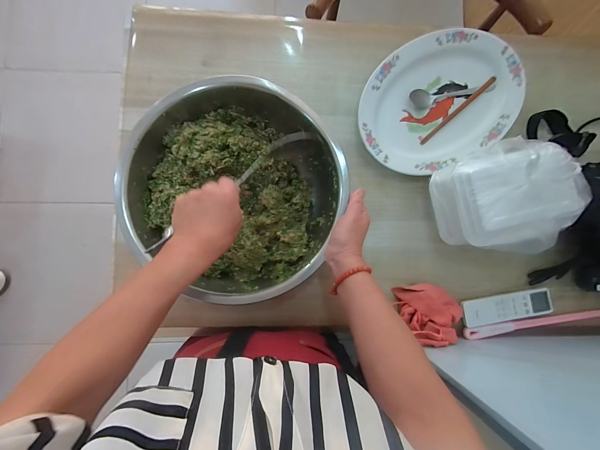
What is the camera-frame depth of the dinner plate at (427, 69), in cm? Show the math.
Opposite edges: (358, 101), (523, 101)
True size across the line of sight: about 31.9 cm
Apparent size = 523 - 358 = 165 px
Focal length: about 280 px
Distance = focal length * true size / apparent size = 280 * 31.9 / 165 = 54.1 cm
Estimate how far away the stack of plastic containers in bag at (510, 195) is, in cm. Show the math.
Opposite edges: (429, 195), (592, 195)
True size across the line of sight: about 26.6 cm
Apparent size = 592 - 429 = 163 px
Distance = focal length * true size / apparent size = 280 * 26.6 / 163 = 45.7 cm
